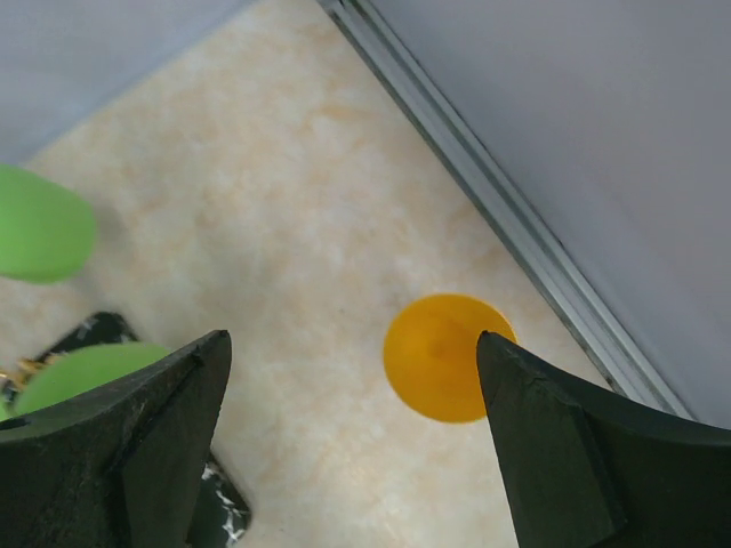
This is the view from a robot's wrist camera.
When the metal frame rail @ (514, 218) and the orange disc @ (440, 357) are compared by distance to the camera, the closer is the orange disc.
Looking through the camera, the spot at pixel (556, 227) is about 45.7 centimetres away.
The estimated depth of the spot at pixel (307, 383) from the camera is 44.4 centimetres.
